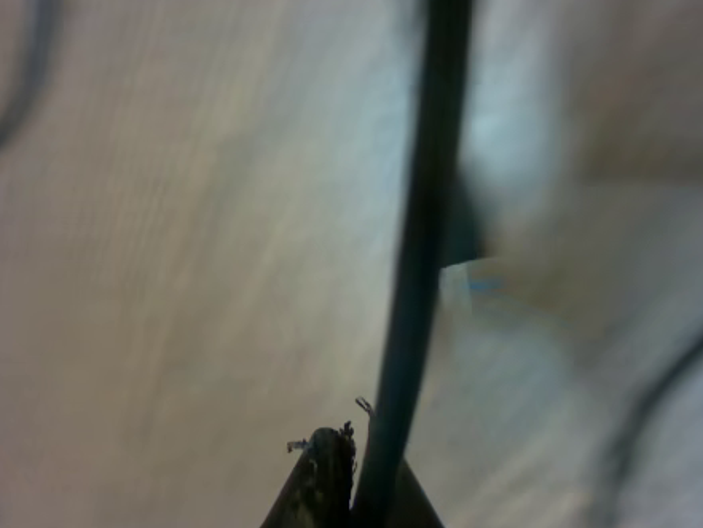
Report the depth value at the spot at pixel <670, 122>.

116 millimetres

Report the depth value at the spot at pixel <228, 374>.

184 millimetres

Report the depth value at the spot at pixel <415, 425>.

163 millimetres

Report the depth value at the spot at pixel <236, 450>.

194 millimetres

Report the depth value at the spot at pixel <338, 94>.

142 millimetres

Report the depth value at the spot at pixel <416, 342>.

154 millimetres

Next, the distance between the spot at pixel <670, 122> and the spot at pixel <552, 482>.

105 millimetres

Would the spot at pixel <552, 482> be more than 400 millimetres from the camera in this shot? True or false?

False

